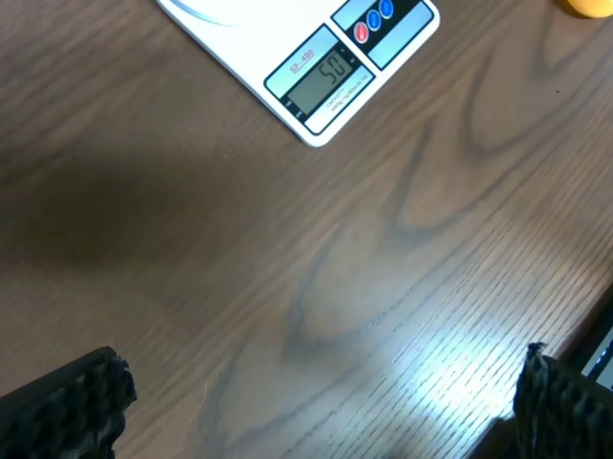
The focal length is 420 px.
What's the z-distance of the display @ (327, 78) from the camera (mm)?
306
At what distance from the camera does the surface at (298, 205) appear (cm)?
31.2
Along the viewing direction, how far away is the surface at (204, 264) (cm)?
30.2
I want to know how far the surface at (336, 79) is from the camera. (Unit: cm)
30.7
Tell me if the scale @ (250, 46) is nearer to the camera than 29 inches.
yes
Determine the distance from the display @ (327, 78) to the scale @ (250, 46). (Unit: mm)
60
